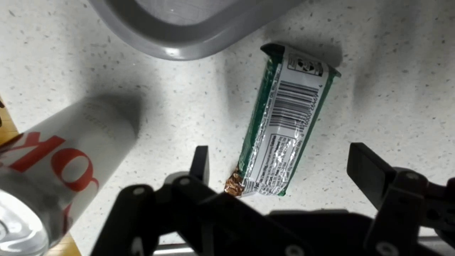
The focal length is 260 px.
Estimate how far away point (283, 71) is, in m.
0.16
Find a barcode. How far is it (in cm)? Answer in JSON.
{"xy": [296, 100], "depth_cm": 17.0}
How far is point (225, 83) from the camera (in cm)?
19.2
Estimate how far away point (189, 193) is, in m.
0.10
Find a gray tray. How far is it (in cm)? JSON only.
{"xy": [177, 29], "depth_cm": 17.2}
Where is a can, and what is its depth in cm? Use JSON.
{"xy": [60, 160], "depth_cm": 13.5}
